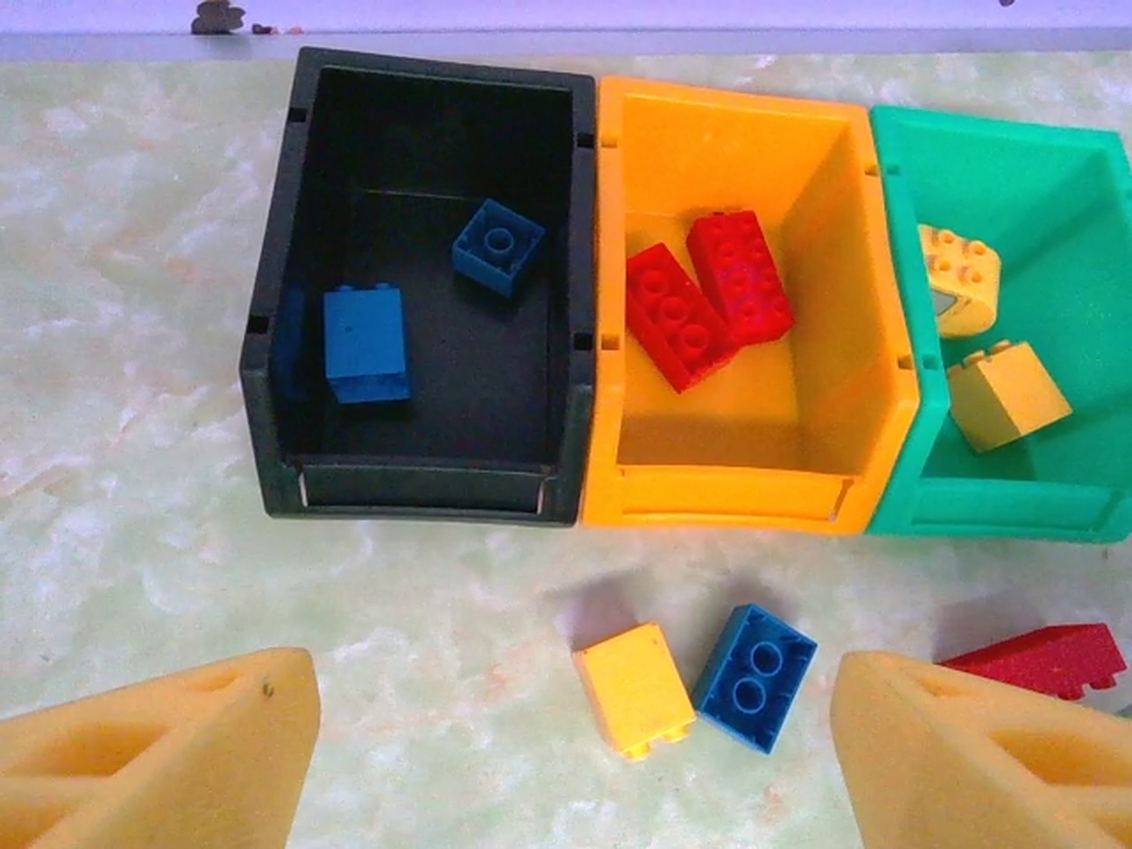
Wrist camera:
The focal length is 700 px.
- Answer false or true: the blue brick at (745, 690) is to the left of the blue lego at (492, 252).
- False
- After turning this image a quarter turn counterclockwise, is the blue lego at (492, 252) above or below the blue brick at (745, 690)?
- Below
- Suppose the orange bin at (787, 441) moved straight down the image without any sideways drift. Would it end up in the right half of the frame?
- Yes
